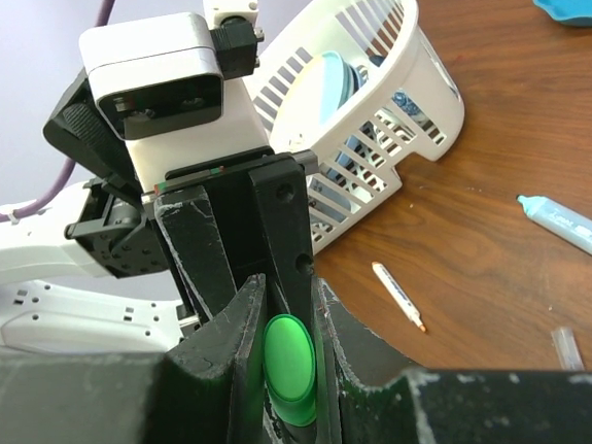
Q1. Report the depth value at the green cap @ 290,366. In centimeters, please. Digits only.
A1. 11.1

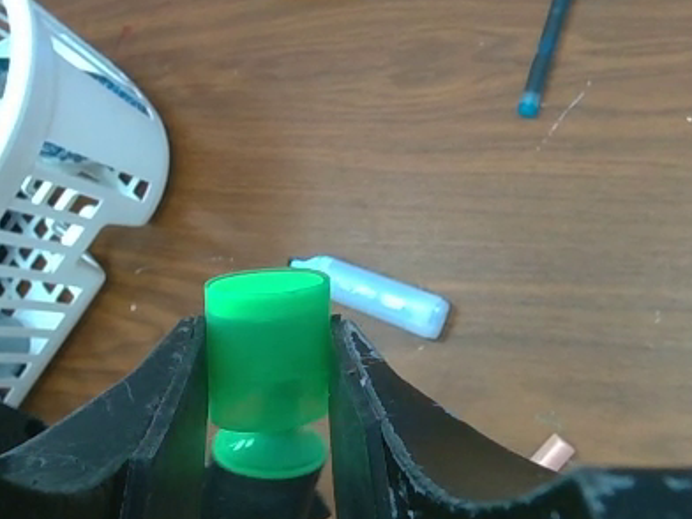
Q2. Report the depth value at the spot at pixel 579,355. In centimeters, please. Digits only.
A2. 35.4

